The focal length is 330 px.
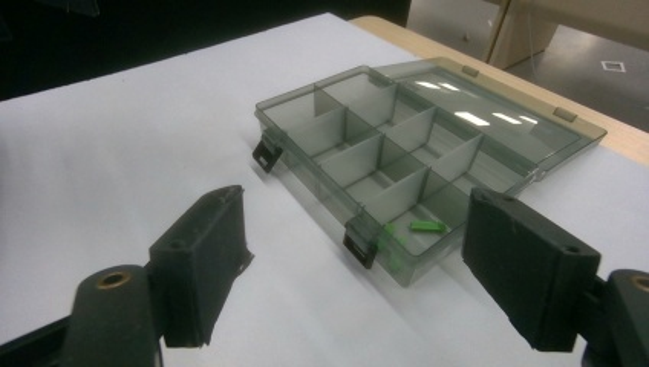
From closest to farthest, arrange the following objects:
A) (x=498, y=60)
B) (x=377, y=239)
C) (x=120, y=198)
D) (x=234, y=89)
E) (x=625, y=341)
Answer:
(x=625, y=341)
(x=377, y=239)
(x=120, y=198)
(x=234, y=89)
(x=498, y=60)

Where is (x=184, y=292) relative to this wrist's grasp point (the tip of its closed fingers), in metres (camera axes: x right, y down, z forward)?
(-0.037, 0.015, -0.046)

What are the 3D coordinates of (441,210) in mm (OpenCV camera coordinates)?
(87, 20, 246)

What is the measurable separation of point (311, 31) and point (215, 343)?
456 millimetres

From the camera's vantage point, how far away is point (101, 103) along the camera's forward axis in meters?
0.37

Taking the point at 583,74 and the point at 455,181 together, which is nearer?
the point at 455,181

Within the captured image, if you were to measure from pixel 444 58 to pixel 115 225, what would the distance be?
1.298 ft

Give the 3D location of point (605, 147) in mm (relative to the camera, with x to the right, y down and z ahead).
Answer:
(264, -34, 310)

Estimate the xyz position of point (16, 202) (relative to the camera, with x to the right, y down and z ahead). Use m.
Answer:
(-0.254, 0.016, 0.273)

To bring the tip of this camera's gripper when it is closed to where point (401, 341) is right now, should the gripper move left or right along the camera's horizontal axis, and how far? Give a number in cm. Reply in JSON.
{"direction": "right", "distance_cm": 3.7}

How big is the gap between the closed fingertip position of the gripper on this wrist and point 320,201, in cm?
15.3

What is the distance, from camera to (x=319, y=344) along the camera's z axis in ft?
0.64

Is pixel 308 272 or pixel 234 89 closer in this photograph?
pixel 308 272

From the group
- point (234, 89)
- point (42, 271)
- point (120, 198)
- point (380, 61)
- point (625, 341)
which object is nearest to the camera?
point (625, 341)

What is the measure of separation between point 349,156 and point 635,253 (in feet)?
0.71

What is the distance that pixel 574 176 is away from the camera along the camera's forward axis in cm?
28.6

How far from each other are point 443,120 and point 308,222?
0.494 feet

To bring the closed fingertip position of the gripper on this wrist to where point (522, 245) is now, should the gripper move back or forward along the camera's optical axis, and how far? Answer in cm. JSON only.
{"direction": "back", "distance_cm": 3.7}

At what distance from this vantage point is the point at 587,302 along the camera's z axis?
65 millimetres

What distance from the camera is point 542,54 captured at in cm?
184.5

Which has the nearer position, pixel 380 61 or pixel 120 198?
pixel 120 198

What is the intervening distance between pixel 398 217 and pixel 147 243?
0.620ft

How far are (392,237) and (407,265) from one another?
0.71 inches

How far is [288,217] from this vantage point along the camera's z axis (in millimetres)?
260

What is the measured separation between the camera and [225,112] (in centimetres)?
36.1

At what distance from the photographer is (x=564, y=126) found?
32.7cm

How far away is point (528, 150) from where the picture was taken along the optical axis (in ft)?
1.02
